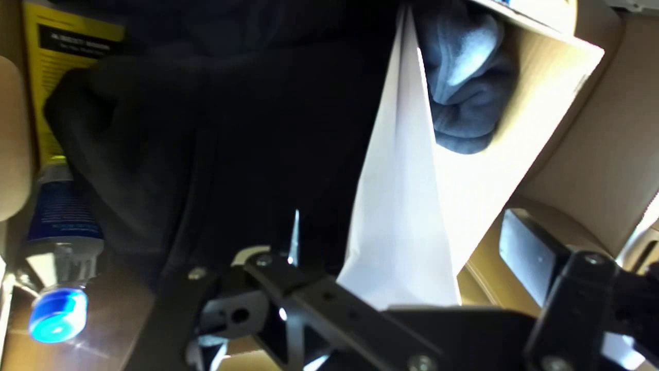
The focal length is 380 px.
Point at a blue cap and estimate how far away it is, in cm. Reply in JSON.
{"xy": [59, 316], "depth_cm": 26.5}
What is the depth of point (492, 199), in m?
0.363
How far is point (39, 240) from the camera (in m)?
0.287
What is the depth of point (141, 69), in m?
0.237
